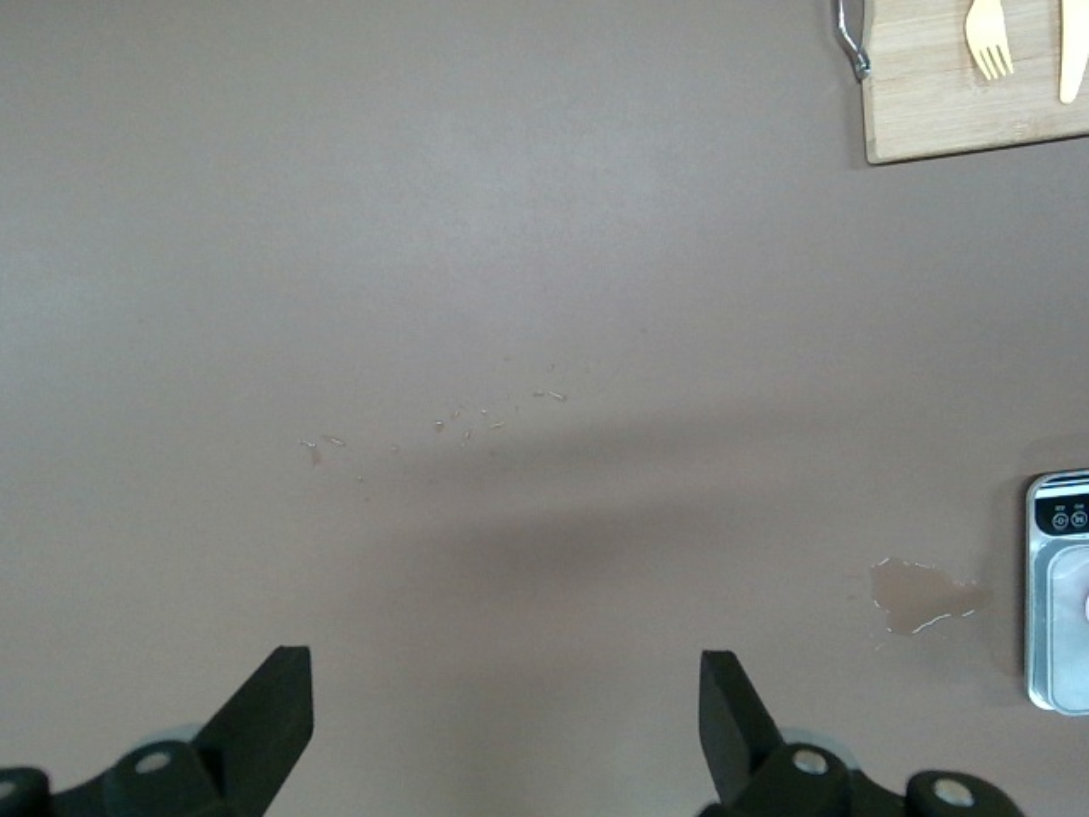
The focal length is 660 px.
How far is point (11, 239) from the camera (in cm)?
50.6
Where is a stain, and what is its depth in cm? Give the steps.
Position in the image: (916, 596)
Opposite edges: (873, 596), (991, 596)
Size in pixels = 991 − 873 = 118 px
Actual size ≈ 9.9 cm
Depth = focal length × actual size / size in pixels = 660 × 9.9 / 118 = 55.4 cm
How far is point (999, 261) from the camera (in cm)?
50.0
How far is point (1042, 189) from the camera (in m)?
0.489
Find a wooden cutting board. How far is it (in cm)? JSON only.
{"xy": [928, 101], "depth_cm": 47.6}
